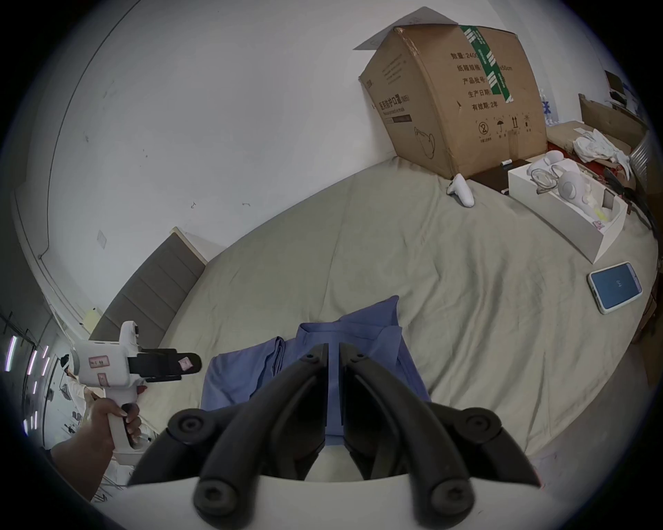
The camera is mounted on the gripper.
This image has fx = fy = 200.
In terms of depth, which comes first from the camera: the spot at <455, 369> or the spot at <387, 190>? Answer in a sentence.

The closer one is the spot at <455, 369>.

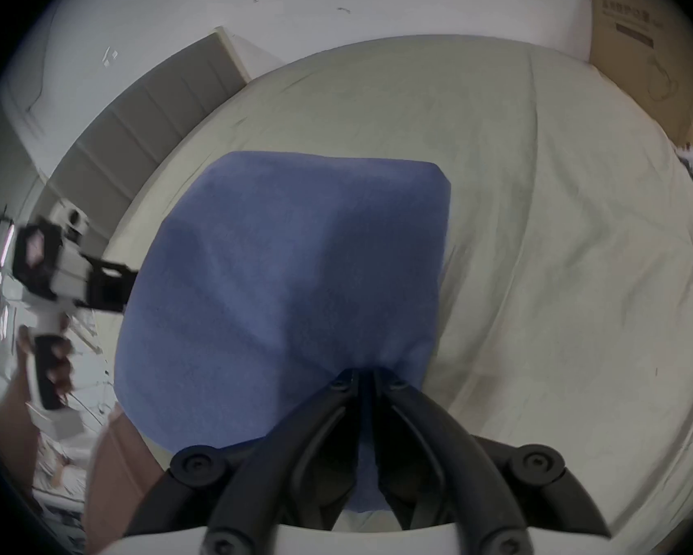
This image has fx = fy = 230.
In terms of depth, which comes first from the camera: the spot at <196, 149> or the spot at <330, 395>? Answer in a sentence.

The closer one is the spot at <330, 395>.

